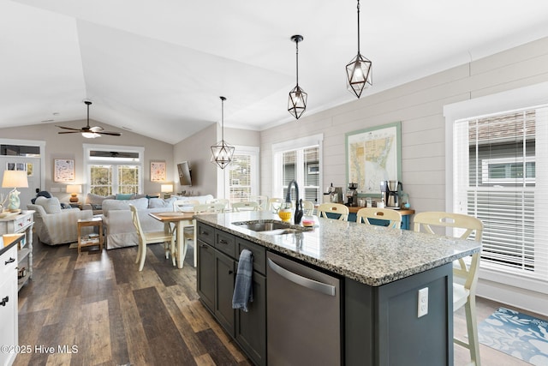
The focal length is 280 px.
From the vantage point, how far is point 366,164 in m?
4.29

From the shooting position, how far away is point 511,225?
116 inches

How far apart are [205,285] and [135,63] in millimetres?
3725

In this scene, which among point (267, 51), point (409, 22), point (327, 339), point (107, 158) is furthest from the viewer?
point (107, 158)

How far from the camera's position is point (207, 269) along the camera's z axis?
104 inches

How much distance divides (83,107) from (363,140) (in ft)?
25.9

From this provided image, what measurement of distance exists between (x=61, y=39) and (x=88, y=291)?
343cm

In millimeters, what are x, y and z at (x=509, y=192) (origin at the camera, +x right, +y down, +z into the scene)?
(2486, 99, 2930)

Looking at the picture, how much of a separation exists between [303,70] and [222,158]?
2.52 metres

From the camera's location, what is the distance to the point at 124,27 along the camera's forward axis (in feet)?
9.72

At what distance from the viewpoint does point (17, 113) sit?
7098mm

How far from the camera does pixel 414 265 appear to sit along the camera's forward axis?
120 cm

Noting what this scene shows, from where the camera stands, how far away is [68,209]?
20.1 ft

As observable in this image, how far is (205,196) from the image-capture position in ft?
20.3

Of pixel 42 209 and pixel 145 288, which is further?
pixel 42 209

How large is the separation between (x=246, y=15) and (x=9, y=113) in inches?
303

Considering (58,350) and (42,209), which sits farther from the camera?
(42,209)

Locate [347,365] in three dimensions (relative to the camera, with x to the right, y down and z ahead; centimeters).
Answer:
(31, 78, 119)

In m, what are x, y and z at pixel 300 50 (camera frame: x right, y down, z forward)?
(0.31, -1.54, 3.21)

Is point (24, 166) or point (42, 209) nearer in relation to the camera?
point (42, 209)

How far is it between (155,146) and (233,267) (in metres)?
9.62

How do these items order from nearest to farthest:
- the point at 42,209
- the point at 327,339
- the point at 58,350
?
the point at 327,339
the point at 58,350
the point at 42,209

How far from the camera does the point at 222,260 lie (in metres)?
2.28
